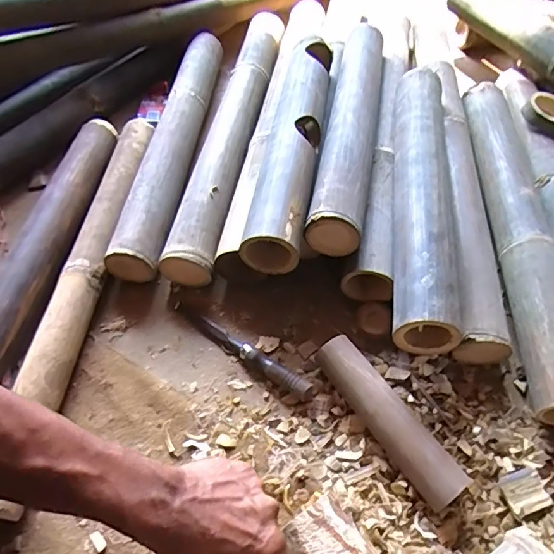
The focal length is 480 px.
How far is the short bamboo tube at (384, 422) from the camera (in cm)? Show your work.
Opposite edges: (322, 345), (455, 498)
Real span ≈ 24.5 cm
Span in pixels = sqrt((455 - 322)^2 + (498 - 345)^2) = 203 px
Depth = focal length * real span / span in pixels = 480 * 24.5 / 203 = 57.9 cm
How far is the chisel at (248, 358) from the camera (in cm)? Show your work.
Opposite edges: (182, 314), (312, 396)
Real span ≈ 21.2 cm
Span in pixels = sqrt((312 - 182)^2 + (396 - 314)^2) = 154 px
Depth = focal length * real span / span in pixels = 480 * 21.2 / 154 = 66.1 cm
